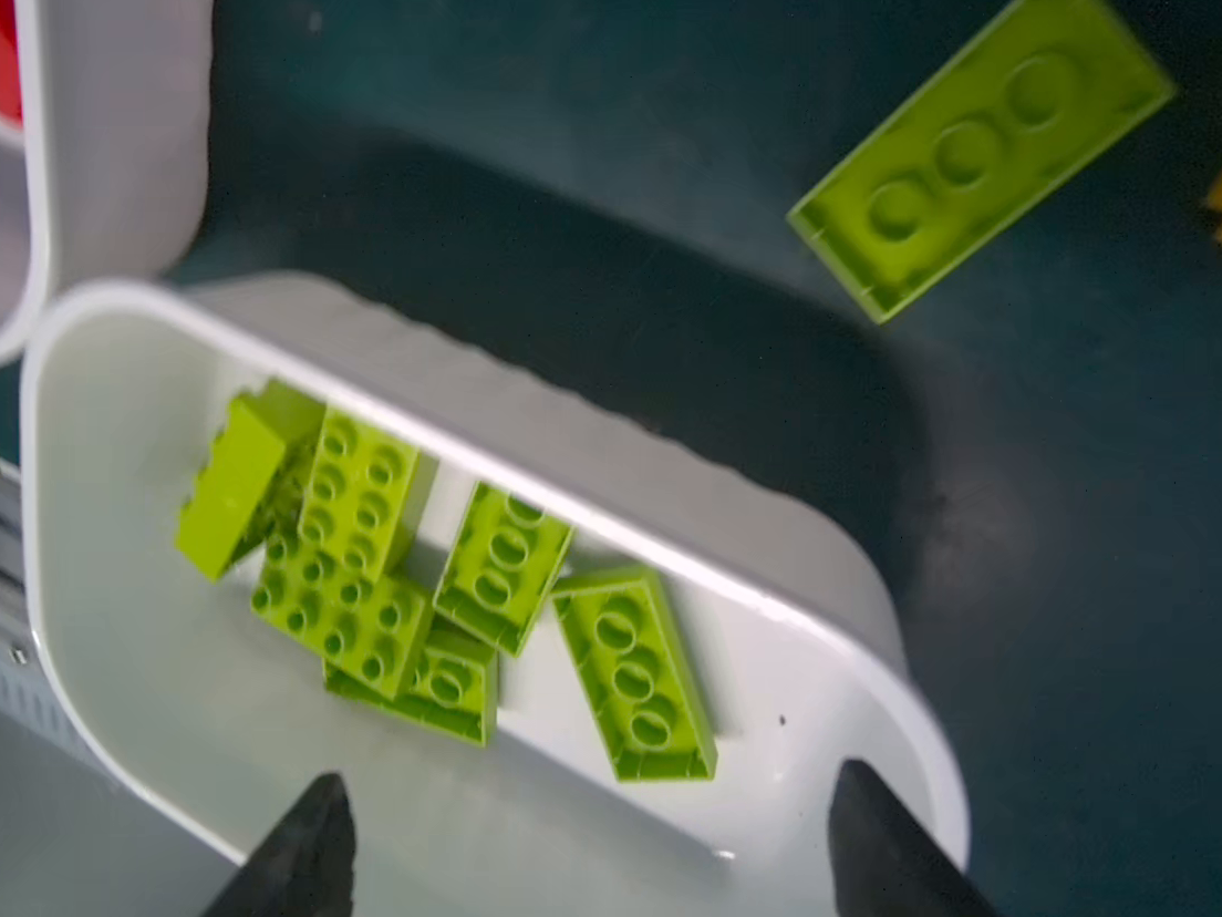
> How wide should I open the fingers to get around the loose green lego at pixel (982, 140) (centimeters)?
I'd say 3.2 cm.
> Please report the distance between the lens and the loose green lego at pixel (982, 140). In centimeters, please.
Somewhere near 15.3 cm.
